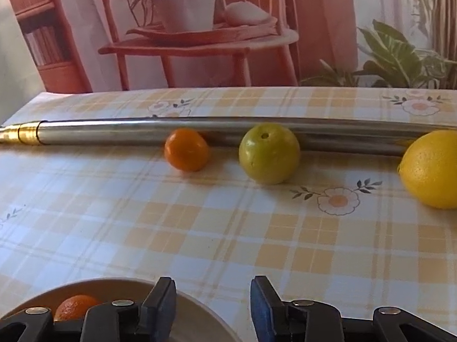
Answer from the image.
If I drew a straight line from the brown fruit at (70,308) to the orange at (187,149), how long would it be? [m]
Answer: 0.170 m
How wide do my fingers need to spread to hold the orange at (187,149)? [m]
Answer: 0.038 m
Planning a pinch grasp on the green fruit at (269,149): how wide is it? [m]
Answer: 0.046 m
